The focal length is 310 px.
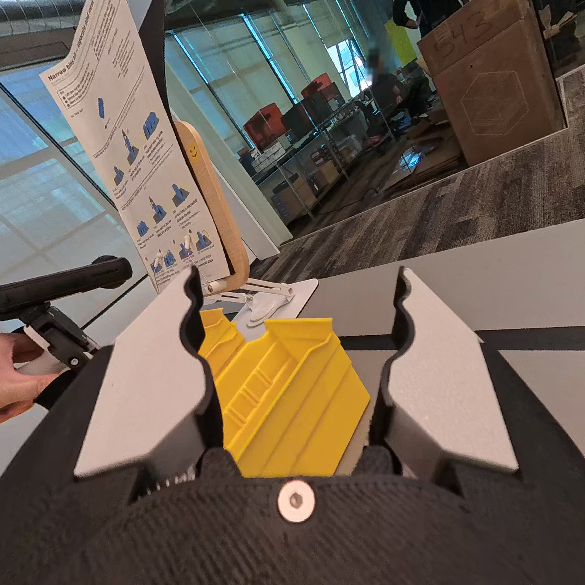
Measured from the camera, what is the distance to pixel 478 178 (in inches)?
83.30

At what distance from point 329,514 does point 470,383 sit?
0.154 feet

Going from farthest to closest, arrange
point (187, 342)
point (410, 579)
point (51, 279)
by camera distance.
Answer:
point (51, 279), point (187, 342), point (410, 579)

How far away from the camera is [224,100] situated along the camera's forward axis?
423.3 centimetres

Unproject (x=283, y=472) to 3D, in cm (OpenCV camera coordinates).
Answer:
(-0.6, 13.2, 22.9)

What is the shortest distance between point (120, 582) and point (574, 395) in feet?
0.89

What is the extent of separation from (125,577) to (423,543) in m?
0.04

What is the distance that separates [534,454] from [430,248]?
193.4 centimetres

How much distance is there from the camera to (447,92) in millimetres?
2073

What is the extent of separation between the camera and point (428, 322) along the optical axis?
9.3cm

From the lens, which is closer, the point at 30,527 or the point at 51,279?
the point at 30,527

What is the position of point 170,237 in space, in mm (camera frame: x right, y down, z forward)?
(-203, -93, 519)

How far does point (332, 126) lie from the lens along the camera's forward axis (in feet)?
15.31

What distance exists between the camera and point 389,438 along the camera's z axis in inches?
2.89

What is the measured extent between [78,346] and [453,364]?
328 mm

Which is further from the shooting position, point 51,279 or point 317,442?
point 51,279

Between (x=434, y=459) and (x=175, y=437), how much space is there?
54mm

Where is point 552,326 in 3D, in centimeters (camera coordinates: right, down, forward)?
(21.7, 2.8, 25.0)

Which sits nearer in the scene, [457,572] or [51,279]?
[457,572]

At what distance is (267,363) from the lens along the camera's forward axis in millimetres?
336

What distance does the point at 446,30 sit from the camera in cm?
186.4

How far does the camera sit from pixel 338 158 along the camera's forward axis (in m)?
4.65

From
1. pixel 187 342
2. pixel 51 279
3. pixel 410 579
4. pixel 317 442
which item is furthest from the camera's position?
pixel 51 279
